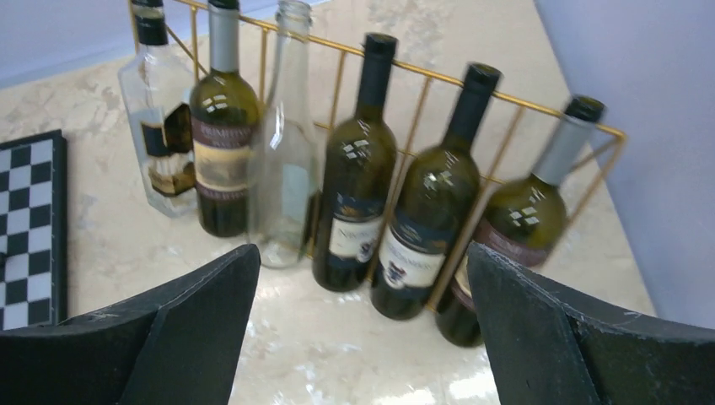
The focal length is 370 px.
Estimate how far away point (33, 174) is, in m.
0.567
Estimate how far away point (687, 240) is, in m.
0.409
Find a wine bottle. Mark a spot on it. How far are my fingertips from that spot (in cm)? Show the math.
Where the fingertips would meet: at (359, 272), depth ~ 14.8 cm
Wine bottle: at (361, 151), depth ~ 34.5 cm
Ahead = object depth - fingertip depth = 34.5 - 14.8 = 19.7 cm
Right of the fingertips ~ -0.1 cm
Down from the fingertips ~ -7.9 cm
Distance = sqrt(ahead**2 + right**2 + down**2) = sqrt(19.7**2 + (-0.1)**2 + (-7.9)**2) = 21.2 cm
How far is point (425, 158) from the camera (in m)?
0.342
